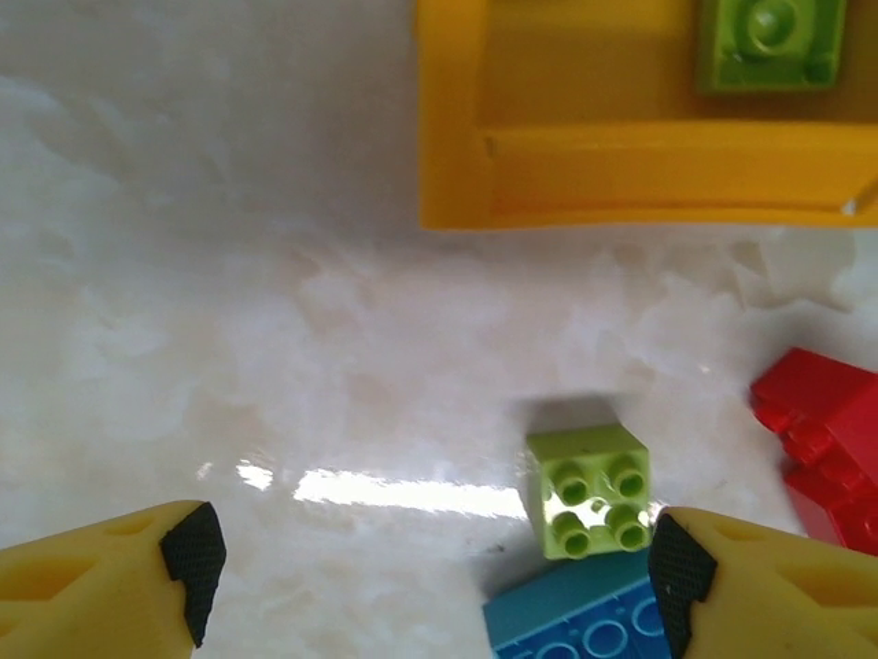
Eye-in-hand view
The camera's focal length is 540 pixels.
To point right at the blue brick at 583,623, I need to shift five centimetres right and eight centimetres down.
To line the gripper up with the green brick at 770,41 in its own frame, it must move eight centimetres up.
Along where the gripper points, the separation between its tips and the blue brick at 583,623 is four centimetres.
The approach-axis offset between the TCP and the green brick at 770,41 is nine centimetres.
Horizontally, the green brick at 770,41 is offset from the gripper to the right.
